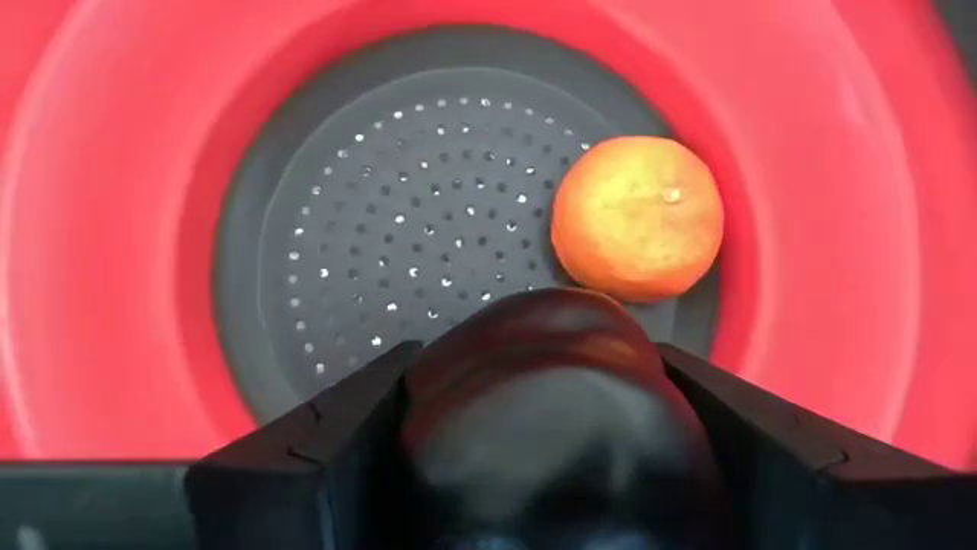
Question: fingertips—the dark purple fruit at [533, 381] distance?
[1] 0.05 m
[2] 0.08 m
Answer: [1]

